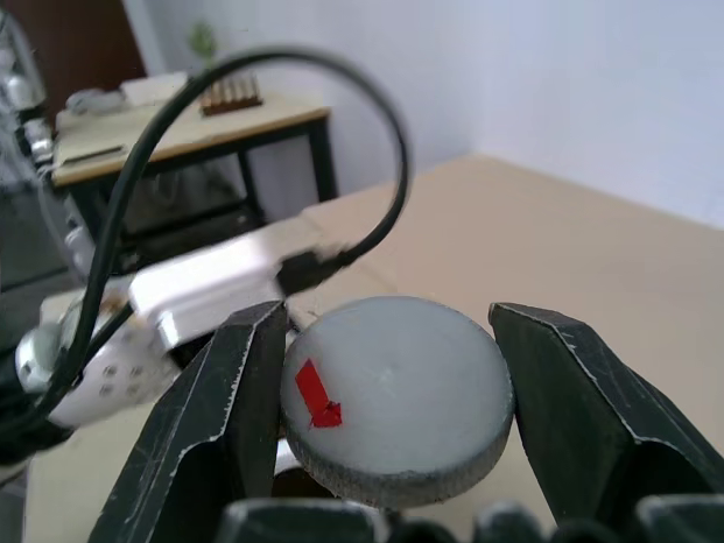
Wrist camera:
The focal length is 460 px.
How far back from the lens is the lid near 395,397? About 8.3 cm
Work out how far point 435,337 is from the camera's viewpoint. About 9.4 cm
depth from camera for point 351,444 About 7.8 cm
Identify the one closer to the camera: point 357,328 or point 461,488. Point 461,488
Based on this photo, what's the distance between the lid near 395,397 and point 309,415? About 1.6 cm
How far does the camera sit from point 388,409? About 8.1 cm
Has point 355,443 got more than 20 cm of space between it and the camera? No
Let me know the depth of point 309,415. About 8.3 cm
